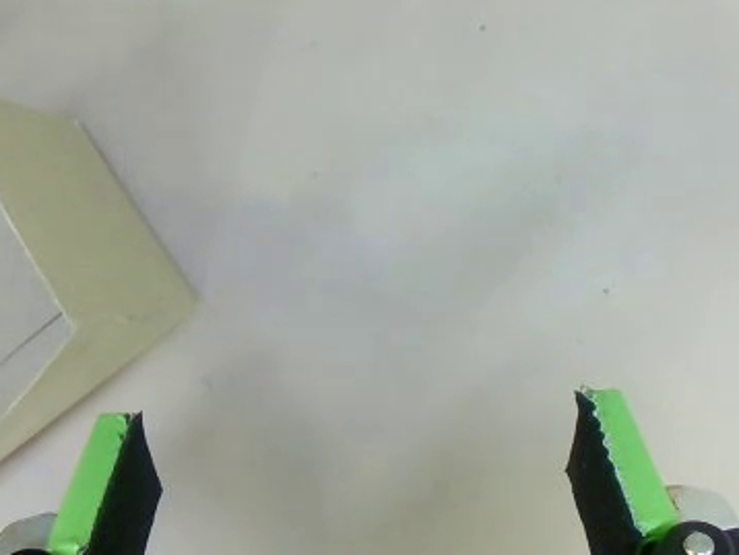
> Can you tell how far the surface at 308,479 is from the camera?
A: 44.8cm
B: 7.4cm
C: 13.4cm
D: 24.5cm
D
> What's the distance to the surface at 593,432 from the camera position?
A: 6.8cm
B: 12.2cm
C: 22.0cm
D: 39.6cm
B
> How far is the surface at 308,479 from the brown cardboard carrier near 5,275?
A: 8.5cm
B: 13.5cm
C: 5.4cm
B
